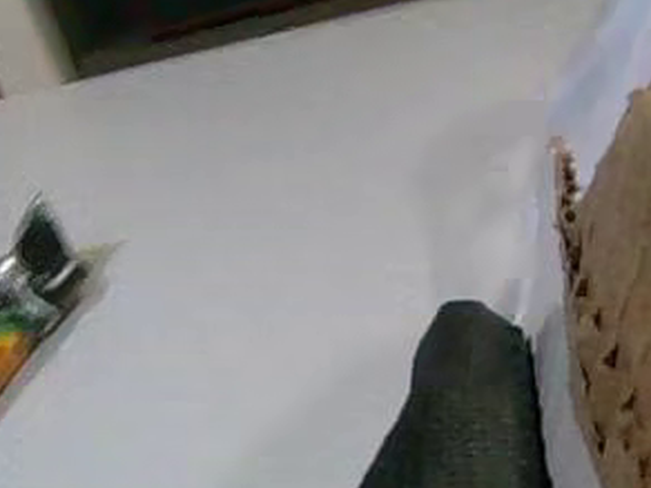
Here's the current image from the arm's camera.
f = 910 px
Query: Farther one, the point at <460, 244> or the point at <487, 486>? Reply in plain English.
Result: Between the point at <460, 244> and the point at <487, 486>, the one lying at greater depth is the point at <460, 244>.
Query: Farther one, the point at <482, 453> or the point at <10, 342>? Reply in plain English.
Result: Between the point at <482, 453> and the point at <10, 342>, the one lying at greater depth is the point at <10, 342>.
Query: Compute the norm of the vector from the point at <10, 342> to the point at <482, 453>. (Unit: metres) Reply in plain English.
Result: A straight line from the point at <10, 342> to the point at <482, 453> would be 0.214 m long.
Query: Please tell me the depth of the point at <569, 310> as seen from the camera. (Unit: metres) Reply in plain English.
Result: The depth of the point at <569, 310> is 0.069 m.
